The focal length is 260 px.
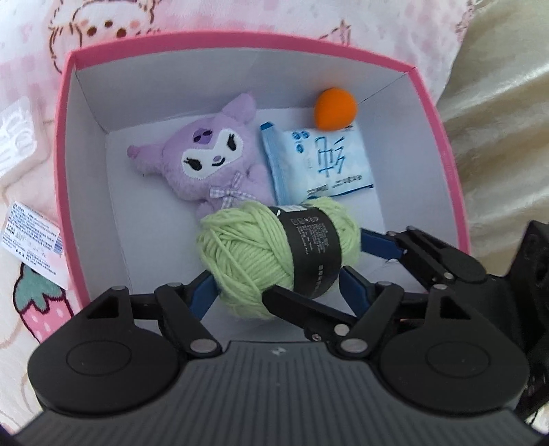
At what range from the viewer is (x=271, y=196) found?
0.214 meters

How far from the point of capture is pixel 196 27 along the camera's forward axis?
0.506 feet

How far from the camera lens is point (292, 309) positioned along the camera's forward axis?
12.3cm

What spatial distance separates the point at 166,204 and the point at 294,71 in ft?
0.477

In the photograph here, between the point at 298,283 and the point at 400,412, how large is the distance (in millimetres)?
107

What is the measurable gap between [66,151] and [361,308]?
0.161m

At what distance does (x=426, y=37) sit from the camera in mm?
223

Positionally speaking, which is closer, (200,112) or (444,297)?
(444,297)

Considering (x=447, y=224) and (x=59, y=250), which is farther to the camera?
(x=447, y=224)

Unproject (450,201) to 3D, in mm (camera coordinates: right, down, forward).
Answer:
(165, -10, 205)

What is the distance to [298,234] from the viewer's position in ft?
0.467

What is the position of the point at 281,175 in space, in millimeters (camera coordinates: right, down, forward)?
(4, -31, 219)

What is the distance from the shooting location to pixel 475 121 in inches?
16.75

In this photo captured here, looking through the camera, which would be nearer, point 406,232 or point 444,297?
point 444,297

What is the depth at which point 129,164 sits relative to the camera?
0.596 ft

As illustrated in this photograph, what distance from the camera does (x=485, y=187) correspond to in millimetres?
405

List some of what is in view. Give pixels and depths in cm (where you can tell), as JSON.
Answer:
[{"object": "clear wrapper", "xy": [14, 144]}, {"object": "purple plush toy", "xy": [213, 165], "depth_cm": 17.8}, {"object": "orange sponge egg", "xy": [335, 108], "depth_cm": 21.7}, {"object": "light green yarn ball", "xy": [275, 254], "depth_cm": 13.4}, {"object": "pink box", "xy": [62, 165], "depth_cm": 8.3}]

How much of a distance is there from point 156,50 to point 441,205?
265 millimetres
